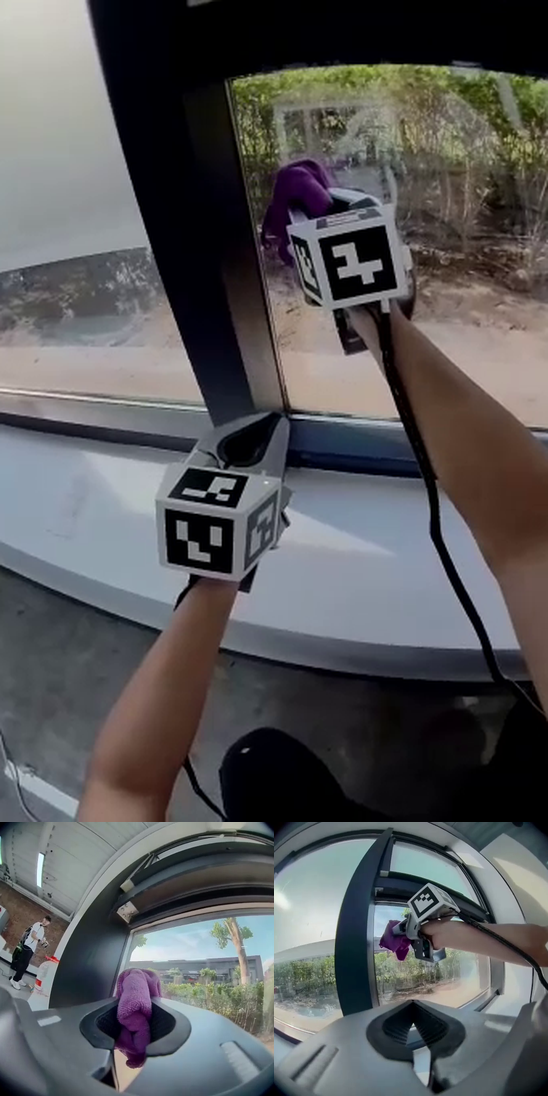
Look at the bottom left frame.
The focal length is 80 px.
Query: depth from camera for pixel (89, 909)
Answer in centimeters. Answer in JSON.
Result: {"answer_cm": 13.0}
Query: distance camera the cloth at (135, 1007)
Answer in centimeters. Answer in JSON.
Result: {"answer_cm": 7.3}
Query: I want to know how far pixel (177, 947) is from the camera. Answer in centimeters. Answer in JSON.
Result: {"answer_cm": 16.2}
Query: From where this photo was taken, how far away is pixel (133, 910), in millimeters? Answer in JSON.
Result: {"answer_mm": 197}
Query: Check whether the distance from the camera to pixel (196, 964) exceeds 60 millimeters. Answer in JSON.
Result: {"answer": true}
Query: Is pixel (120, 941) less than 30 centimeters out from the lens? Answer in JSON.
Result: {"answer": true}
